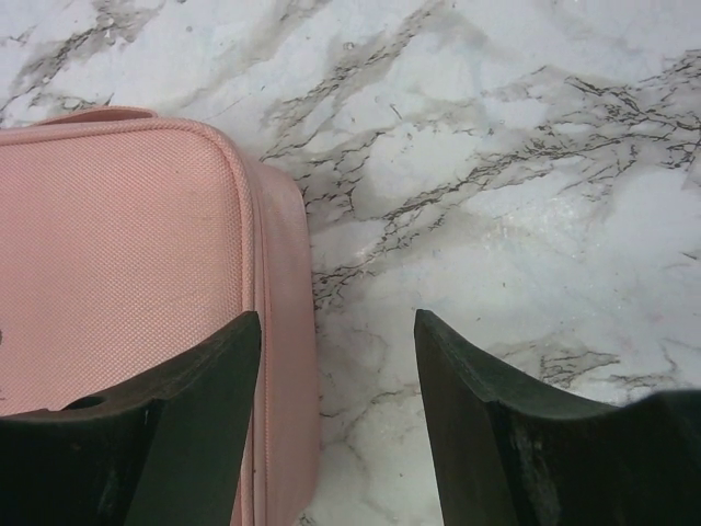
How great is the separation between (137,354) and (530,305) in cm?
19.6

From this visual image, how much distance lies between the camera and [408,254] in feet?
0.831

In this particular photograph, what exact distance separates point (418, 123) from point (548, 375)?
161 mm

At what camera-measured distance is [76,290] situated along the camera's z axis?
0.176 meters

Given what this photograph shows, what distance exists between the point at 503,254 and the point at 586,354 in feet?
0.227

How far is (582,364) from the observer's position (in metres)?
0.231

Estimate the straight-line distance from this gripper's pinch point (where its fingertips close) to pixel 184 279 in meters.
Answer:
0.062

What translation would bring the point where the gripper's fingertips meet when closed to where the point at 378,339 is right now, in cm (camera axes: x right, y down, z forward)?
(2.1, 2.4, 10.7)

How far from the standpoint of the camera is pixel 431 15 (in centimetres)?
25.4

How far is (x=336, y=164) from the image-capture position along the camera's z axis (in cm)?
26.4

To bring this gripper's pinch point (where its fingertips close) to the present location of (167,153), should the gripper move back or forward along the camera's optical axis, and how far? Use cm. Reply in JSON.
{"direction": "forward", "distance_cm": 2.1}

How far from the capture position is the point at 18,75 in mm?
321

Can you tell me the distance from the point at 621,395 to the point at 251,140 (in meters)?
0.261

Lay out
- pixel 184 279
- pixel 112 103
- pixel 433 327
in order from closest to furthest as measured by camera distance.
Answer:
1. pixel 433 327
2. pixel 184 279
3. pixel 112 103

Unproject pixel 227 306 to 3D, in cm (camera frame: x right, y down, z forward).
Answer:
(-4.7, 1.5, 16.0)

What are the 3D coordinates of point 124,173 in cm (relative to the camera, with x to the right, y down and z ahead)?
(-9.4, -3.7, 17.4)

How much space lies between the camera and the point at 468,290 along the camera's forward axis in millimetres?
245

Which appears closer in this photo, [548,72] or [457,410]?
[457,410]

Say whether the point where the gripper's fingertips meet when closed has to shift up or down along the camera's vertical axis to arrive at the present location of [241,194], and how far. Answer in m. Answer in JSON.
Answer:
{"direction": "up", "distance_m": 0.046}

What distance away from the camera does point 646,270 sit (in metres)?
0.225

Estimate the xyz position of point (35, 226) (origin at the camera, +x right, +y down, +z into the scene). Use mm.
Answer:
(-138, -17, 185)

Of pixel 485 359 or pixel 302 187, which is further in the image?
pixel 302 187

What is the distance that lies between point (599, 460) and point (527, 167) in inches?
8.78

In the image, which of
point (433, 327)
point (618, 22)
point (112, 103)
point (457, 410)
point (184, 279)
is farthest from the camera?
point (112, 103)

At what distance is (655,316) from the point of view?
0.735 ft

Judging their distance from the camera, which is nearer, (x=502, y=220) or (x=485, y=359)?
(x=485, y=359)

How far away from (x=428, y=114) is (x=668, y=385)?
0.642 ft
